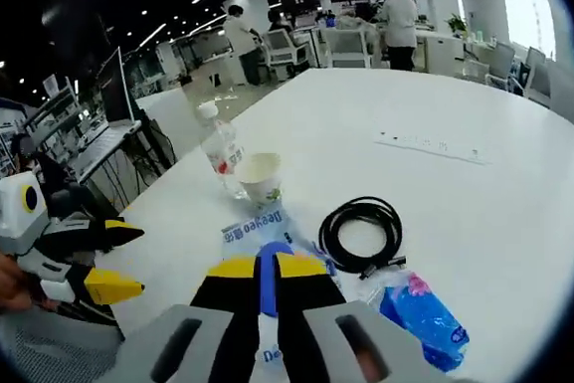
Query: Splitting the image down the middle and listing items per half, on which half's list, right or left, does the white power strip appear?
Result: right
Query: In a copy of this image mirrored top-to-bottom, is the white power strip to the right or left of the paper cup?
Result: right
